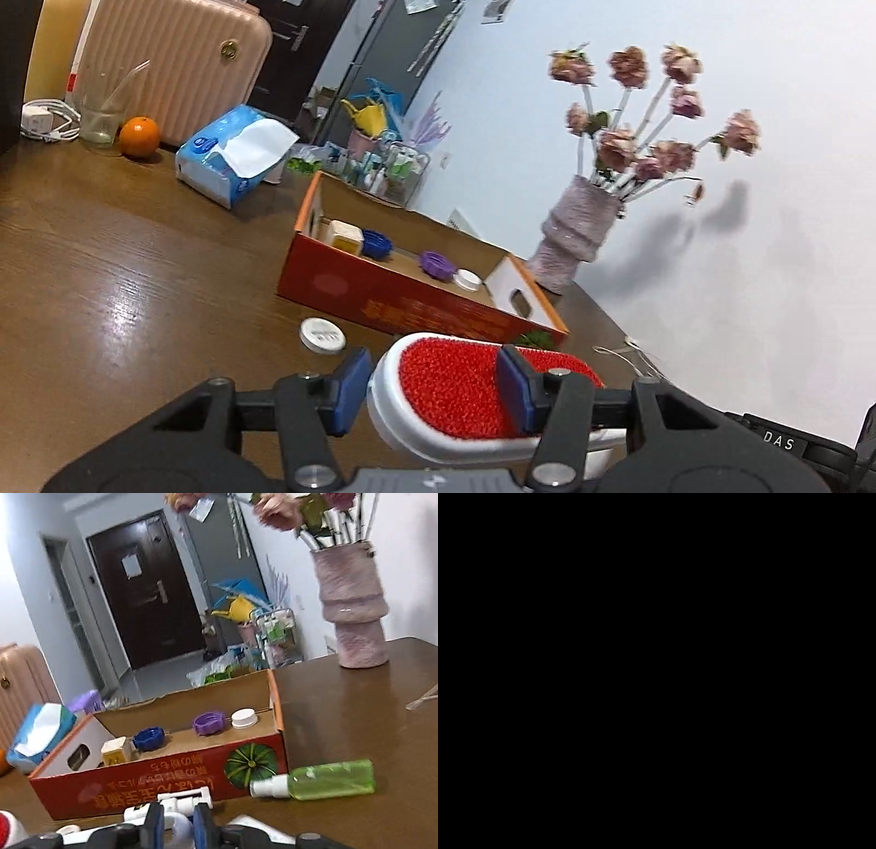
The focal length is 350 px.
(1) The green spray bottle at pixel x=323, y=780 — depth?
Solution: 323mm
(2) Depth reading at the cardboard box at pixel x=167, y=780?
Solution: 370mm
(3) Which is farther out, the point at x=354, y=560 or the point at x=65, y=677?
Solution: The point at x=65, y=677
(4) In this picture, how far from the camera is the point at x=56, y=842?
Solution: 76mm
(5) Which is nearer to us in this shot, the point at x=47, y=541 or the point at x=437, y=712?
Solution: The point at x=437, y=712
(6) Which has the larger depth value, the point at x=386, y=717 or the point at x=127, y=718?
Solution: The point at x=127, y=718
